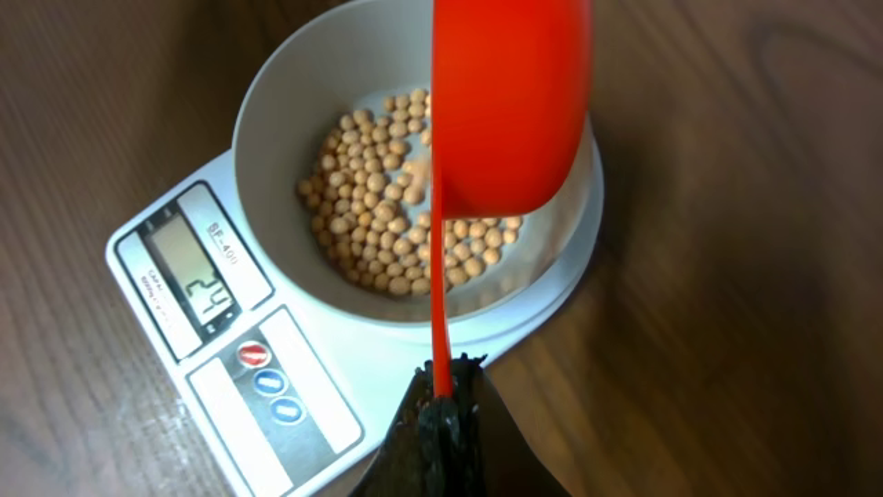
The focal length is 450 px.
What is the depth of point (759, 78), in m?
0.25
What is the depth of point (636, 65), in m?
0.25
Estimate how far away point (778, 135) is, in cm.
24.1
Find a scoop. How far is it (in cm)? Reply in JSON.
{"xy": [511, 43], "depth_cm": 9.5}
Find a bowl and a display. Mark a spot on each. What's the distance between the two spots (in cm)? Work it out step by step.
Bowl: at (353, 57), depth ≈ 17.5 cm
Display: at (188, 264), depth ≈ 20.6 cm
Offset across the image ≈ 11.7 cm
Depth offset = 20.6 - 17.5 = 3.1 cm
Straight-line distance = sqrt(offset across the image^2 + depth offset^2) = sqrt(11.7^2 + 3.1^2) = 12.1 cm
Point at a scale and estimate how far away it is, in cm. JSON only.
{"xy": [290, 372], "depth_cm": 19.4}
